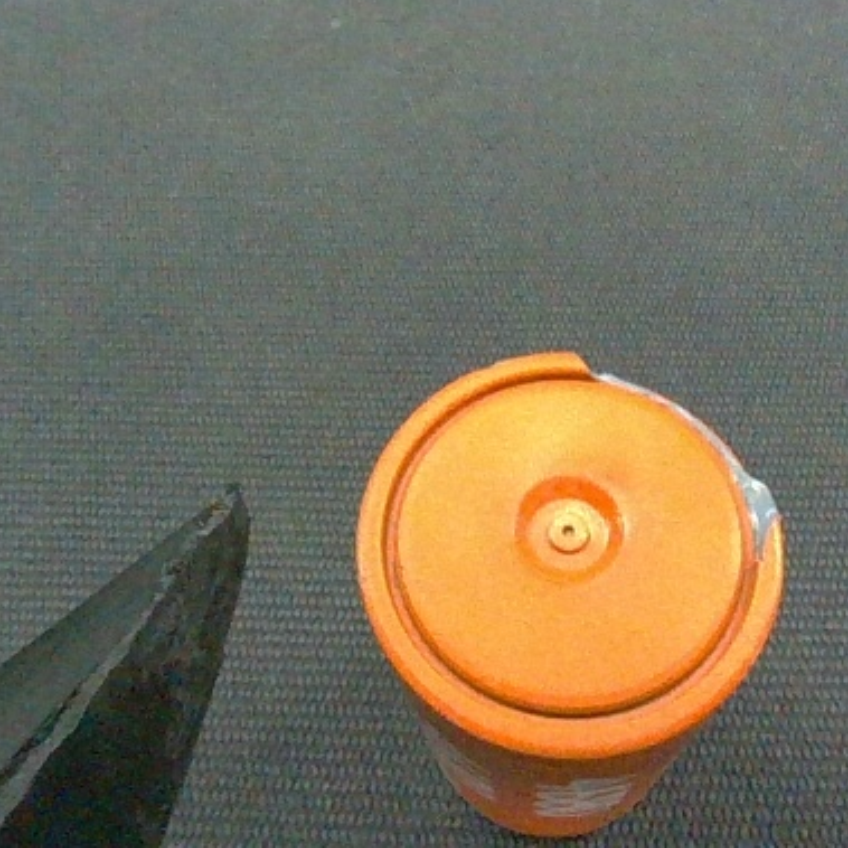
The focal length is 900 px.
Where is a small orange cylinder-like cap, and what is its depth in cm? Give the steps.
Position in the image: (569, 547)
Edges: (391, 441), (706, 717)
Size in pixels = sqrt((706 - 391)**2 + (717 - 441)**2) = 419 px
Actual size ~ 4.3 cm
Depth = focal length * actual size / size in pixels = 900 * 4.3 / 419 = 9.2 cm
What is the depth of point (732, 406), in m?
0.20
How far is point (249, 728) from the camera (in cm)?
16.1
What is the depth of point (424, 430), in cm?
10.2
